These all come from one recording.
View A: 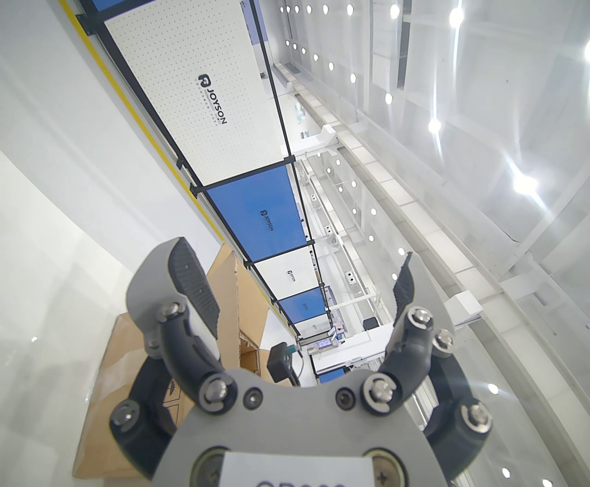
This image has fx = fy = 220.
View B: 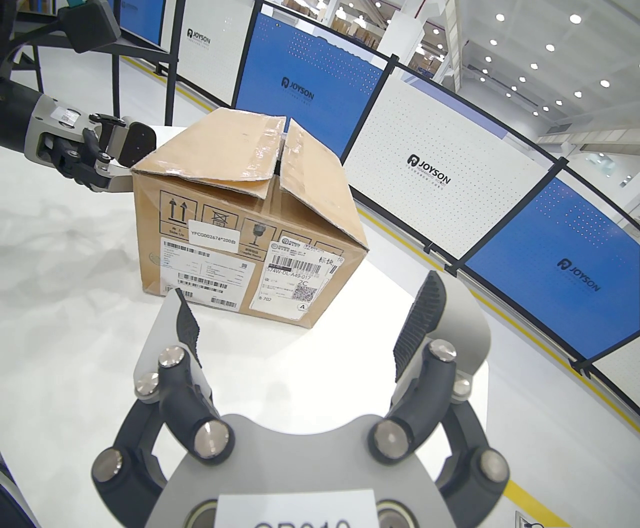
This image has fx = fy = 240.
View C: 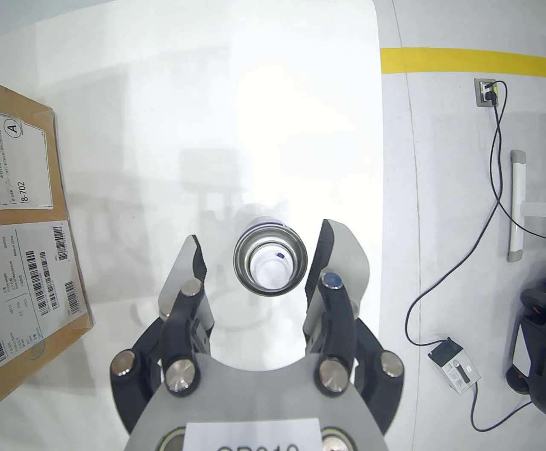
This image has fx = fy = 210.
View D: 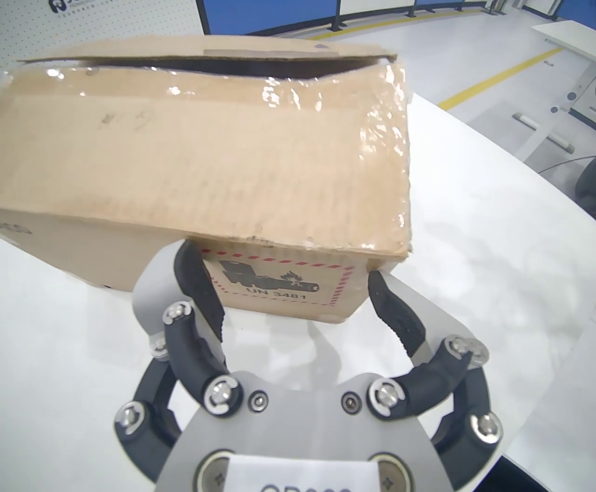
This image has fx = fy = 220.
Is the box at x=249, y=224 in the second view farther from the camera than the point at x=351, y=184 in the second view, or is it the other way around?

the point at x=351, y=184 in the second view

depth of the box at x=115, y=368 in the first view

0.33m

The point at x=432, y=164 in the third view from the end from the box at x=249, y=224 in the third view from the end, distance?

2.30m

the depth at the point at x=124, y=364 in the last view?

0.22m

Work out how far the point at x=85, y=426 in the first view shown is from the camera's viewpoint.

0.27m

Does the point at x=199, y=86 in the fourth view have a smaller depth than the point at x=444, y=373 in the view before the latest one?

yes

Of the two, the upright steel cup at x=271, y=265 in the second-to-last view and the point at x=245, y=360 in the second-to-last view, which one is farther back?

the point at x=245, y=360 in the second-to-last view

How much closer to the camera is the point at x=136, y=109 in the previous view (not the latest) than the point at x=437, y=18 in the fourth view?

2.49m

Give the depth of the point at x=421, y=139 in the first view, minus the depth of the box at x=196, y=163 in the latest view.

6.42m

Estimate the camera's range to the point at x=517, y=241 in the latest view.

0.29m

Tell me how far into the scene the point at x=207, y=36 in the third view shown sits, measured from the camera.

0.19m

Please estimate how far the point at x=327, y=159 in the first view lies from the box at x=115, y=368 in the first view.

9.82m

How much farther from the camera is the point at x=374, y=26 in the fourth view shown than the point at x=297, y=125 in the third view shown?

2.17m

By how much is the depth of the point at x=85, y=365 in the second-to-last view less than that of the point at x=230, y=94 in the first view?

1.62m

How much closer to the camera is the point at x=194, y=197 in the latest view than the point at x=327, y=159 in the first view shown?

9.19m

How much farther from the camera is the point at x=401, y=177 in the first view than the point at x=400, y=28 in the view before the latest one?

7.07m

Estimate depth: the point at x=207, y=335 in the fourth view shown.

0.09m

